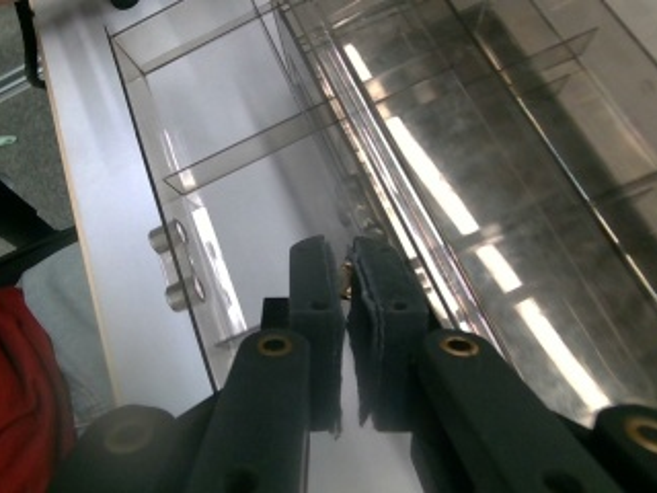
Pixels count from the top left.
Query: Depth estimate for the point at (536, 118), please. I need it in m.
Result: Estimated at 0.245 m.
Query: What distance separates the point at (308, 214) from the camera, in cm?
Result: Its depth is about 25.4 cm.
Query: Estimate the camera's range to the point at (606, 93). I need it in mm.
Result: About 235 mm from the camera.
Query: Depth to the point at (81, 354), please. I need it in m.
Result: 0.351 m.
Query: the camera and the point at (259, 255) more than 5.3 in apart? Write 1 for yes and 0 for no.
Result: 1
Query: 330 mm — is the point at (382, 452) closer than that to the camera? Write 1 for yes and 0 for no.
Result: 1
